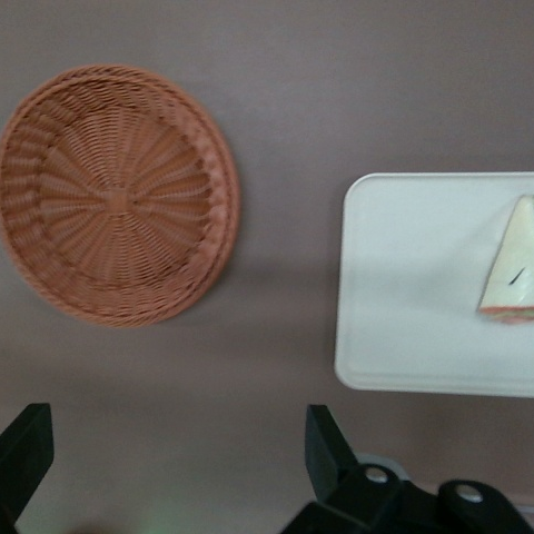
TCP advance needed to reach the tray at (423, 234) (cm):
34.4
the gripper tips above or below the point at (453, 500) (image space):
above
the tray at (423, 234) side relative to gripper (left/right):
right
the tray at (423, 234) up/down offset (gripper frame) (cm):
up 4.1
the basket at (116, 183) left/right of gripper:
left
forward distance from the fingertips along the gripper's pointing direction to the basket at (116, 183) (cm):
37.8
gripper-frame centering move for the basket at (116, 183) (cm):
left 10.4; up 10.0
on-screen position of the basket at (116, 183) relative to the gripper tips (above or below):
above
